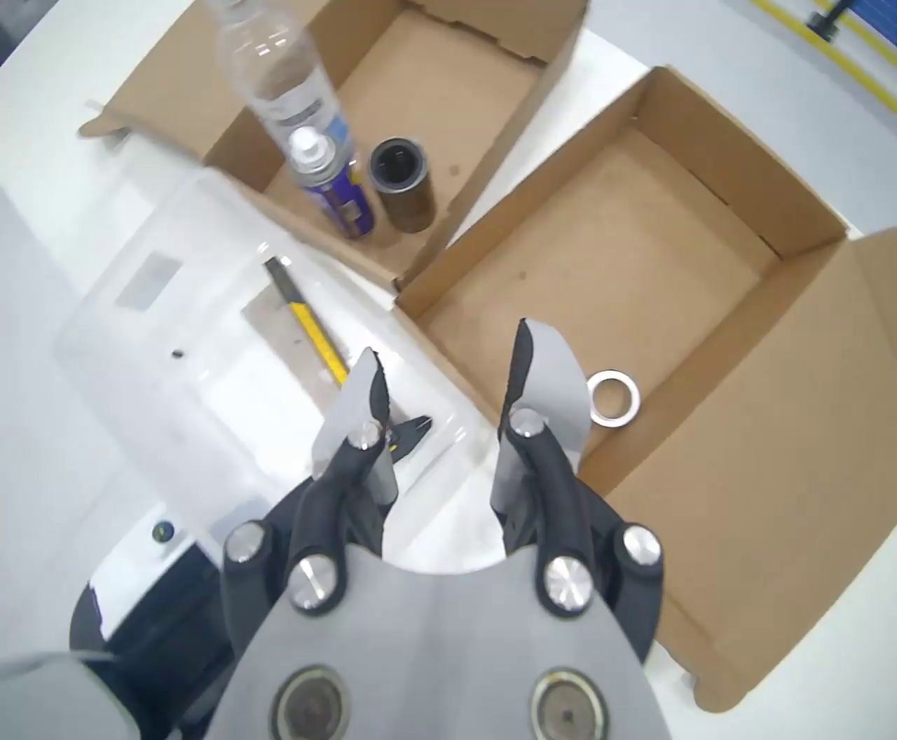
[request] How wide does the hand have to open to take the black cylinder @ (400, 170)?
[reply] around 43 millimetres
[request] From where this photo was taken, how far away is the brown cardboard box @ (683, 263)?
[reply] around 311 millimetres
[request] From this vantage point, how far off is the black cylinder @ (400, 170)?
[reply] around 291 millimetres
